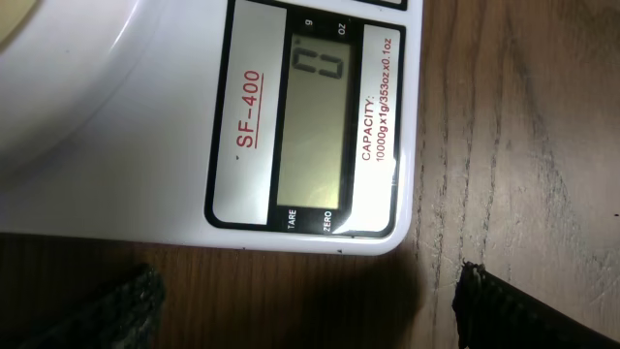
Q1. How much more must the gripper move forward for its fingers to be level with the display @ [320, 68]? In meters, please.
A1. About 0.031 m, forward only.

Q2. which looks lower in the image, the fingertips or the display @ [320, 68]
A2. The fingertips are lower in the image.

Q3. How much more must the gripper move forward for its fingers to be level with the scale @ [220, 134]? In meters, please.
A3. About 0.015 m, forward only.

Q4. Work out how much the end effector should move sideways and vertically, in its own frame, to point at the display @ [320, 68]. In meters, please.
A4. Move 0.003 m to the right and 0.059 m up.

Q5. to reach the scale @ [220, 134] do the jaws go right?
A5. no

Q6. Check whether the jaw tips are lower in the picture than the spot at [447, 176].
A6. Yes.

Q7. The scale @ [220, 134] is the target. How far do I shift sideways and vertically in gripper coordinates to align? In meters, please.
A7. The sideways and vertical offset from the gripper's axis to the scale @ [220, 134] is 0.025 m to the left and 0.043 m up.

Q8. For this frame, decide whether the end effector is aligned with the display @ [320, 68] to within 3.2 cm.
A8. no

